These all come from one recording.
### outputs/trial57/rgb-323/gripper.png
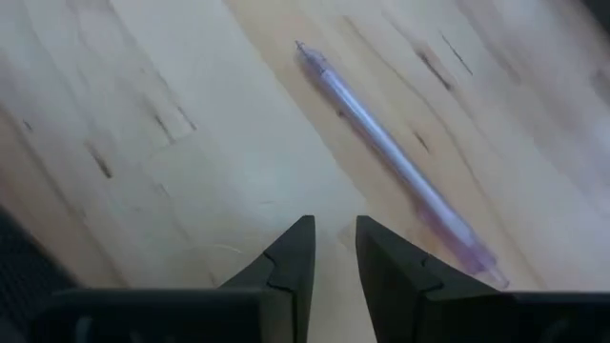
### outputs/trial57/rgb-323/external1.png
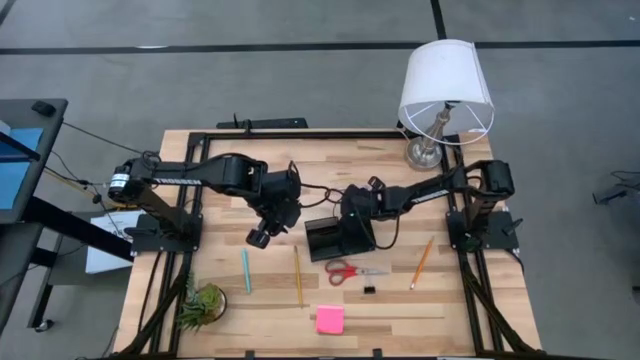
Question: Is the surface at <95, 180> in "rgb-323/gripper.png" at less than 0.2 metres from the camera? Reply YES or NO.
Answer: YES.

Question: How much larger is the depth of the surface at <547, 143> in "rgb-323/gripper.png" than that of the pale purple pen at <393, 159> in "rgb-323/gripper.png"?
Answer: ~0.028 metres.

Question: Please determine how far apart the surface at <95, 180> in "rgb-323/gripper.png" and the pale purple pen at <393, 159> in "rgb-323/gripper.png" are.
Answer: ~0.124 metres.

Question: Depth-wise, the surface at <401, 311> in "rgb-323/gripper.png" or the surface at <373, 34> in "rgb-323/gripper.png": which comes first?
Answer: The surface at <401, 311> in "rgb-323/gripper.png".

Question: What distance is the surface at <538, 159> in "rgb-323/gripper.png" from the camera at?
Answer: ~0.171 metres.

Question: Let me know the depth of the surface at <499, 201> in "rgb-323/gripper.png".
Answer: ~0.157 metres.

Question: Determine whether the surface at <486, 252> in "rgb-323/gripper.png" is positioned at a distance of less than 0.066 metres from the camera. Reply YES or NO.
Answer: NO.

